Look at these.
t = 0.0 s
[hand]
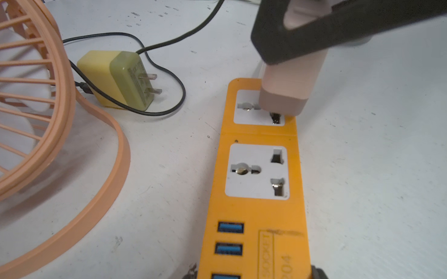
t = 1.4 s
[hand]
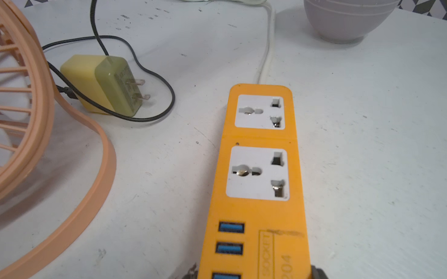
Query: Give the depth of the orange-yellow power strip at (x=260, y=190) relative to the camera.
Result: approximately 11.0 centimetres
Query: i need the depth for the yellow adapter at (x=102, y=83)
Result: approximately 17.7 centimetres
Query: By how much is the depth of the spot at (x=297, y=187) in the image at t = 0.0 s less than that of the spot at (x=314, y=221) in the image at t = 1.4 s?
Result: 2.0 centimetres
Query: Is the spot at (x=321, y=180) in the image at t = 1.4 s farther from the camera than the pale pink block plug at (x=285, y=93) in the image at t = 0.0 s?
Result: yes
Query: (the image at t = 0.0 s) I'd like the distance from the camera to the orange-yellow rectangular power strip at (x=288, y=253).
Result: approximately 9.1 centimetres
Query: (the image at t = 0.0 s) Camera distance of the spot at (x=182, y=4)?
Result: approximately 38.9 centimetres
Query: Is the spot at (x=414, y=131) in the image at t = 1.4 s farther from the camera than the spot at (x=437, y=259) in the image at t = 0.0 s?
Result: yes
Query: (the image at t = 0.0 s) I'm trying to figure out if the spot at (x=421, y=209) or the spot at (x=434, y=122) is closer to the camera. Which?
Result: the spot at (x=421, y=209)
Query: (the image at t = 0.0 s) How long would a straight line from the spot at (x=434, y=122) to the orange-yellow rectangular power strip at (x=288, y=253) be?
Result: approximately 19.9 centimetres
